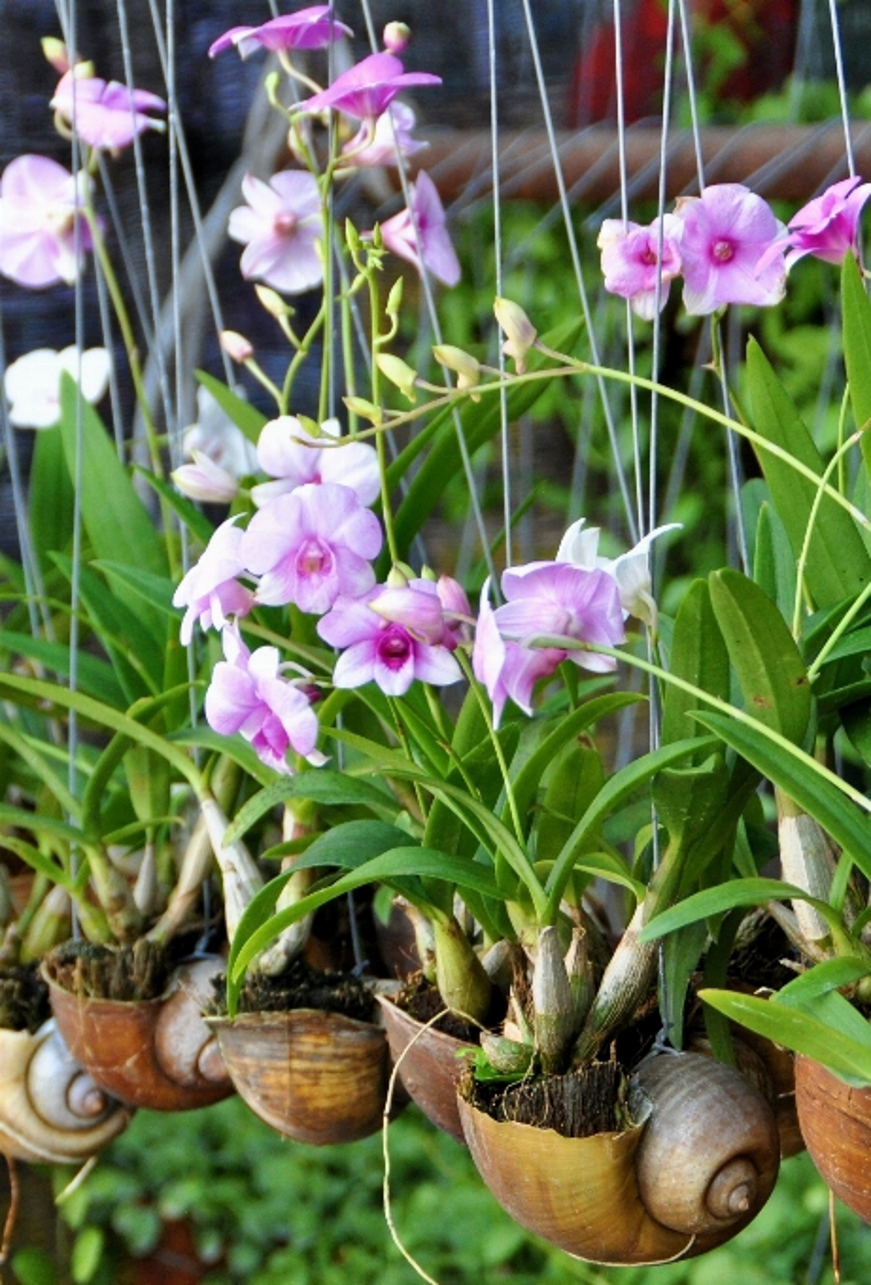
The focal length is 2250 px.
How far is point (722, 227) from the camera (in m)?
0.54
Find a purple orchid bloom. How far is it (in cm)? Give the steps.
Location: (545, 616)
Opposite edges: (478, 677), (611, 577)
Size in the image = sqrt((611 - 478)^2 + (677 - 577)^2) = 166 px
Physical size ≈ 3.7 cm
Depth = focal length * physical size / size in the image = 2250 * 3.7 / 166 = 50.2 cm
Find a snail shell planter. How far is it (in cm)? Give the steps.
Location: (641, 1166)
Opposite edges: (490, 1189), (777, 1147)
Size in the image = sqrt((777 - 490)^2 + (1189 - 1147)^2) = 290 px
Physical size ≈ 6.8 cm
Depth = focal length * physical size / size in the image = 2250 * 6.8 / 290 = 52.8 cm
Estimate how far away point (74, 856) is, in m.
0.67
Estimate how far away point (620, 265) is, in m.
0.54
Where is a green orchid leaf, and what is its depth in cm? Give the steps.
Location: (728, 904)
Opposite edges: (645, 925), (824, 902)
Size in the image = sqrt((824 - 645)^2 + (925 - 902)^2) = 180 px
Physical size ≈ 4.1 cm
Depth = focal length * physical size / size in the image = 2250 * 4.1 / 180 = 51.2 cm
